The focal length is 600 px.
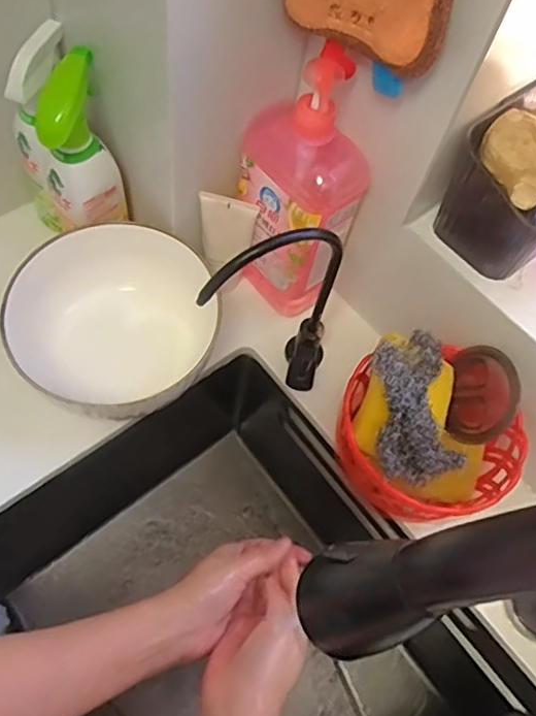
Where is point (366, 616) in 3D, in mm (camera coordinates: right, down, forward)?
(46, 120, 311)

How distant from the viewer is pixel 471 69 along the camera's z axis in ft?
1.314

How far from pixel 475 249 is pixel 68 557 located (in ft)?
1.869

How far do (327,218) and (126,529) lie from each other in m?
0.466

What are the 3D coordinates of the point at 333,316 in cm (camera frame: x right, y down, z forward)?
(7.1, -5.1, 67.4)

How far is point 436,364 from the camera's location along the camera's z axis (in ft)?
1.701

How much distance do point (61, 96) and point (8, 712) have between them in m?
0.448

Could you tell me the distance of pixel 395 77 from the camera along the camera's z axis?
1.398 feet

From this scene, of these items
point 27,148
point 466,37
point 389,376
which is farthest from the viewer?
point 27,148

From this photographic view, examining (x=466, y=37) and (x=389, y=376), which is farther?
(x=389, y=376)

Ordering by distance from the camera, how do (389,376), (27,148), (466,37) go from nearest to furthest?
(466,37)
(389,376)
(27,148)

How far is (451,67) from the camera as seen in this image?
1.347 feet

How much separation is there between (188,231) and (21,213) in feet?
0.780

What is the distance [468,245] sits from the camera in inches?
20.45

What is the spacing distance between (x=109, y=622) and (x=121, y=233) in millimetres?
349

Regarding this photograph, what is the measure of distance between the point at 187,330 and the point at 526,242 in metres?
0.332

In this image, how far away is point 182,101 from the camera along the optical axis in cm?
46.3

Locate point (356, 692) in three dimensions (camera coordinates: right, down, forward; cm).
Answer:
(9.4, 36.2, 73.0)

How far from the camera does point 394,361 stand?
48.7 cm

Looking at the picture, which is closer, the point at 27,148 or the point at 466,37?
the point at 466,37

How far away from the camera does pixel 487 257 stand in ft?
1.699

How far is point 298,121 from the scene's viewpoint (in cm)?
49.8
